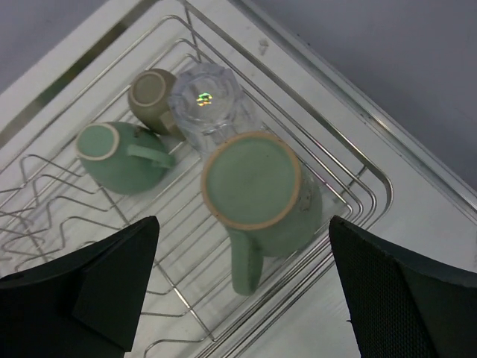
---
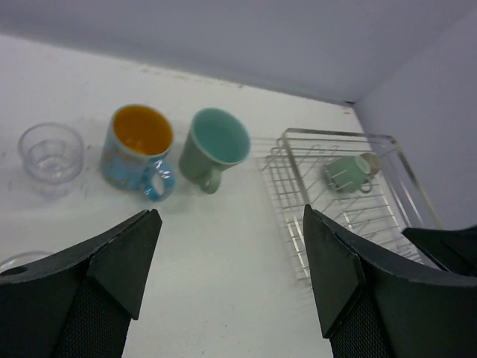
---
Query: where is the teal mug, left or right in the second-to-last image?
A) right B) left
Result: B
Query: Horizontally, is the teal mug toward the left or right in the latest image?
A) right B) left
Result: A
